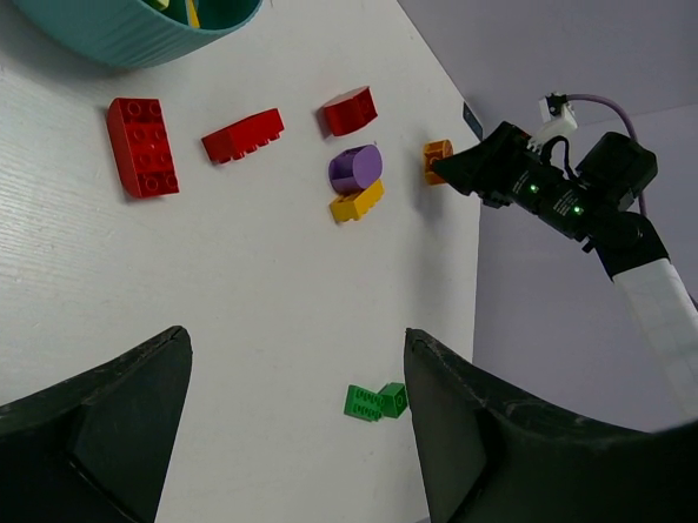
To drag the yellow lego at column 351, row 206 away from the teal cup at column 124, row 34, should I pull it rightward in the picture? Answer in JSON. Answer: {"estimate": "yes"}
To set a block down between the teal cup at column 124, row 34 and the yellow lego at column 351, row 206 in the image, which side of the teal cup at column 124, row 34 should it go on, left or right? Answer in JSON. Answer: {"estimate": "right"}
With equal real widths, which would appear wider in the image: the teal cup at column 124, row 34 or the yellow lego at column 351, row 206? Answer in JSON. Answer: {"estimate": "the teal cup"}
Counting pixel rows from the top of the image, which of the teal cup at column 124, row 34 or the yellow lego at column 351, row 206 has the higher row index? Answer in JSON. Answer: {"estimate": "the yellow lego"}
Would the teal cup at column 124, row 34 need a longer hook than the yellow lego at column 351, row 206 to pull it in to the camera? Answer in JSON. Answer: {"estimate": "no"}
